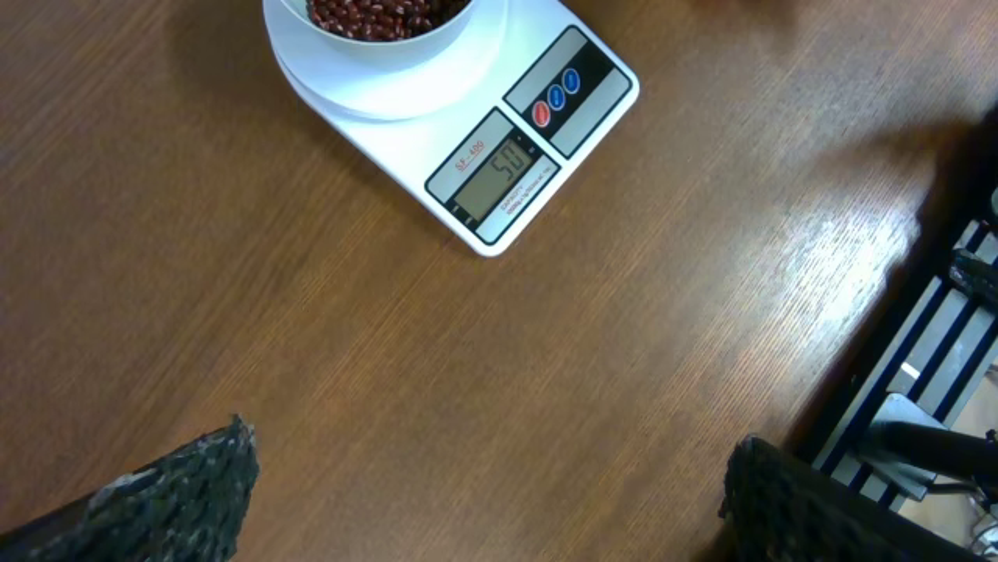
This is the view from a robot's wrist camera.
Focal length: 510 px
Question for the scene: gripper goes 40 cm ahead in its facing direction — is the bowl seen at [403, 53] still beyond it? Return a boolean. false
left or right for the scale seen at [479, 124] left
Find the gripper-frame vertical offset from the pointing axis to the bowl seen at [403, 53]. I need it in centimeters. 6.3 up
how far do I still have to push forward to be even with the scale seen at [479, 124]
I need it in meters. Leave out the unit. 0.248
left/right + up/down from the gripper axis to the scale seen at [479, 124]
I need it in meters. 0.012 left and 0.023 up
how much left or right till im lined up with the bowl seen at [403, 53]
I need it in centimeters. 5.1 left
